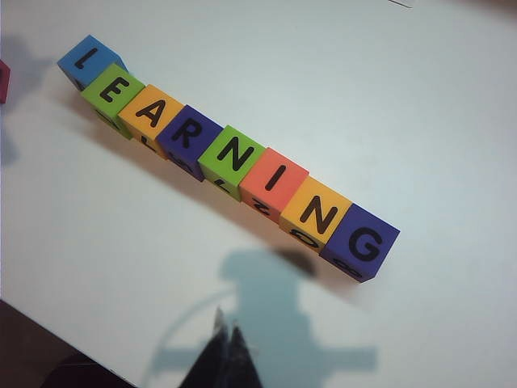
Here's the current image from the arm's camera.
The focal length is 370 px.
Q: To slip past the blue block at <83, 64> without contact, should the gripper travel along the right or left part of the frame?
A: right
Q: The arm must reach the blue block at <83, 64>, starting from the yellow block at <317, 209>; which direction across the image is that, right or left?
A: left
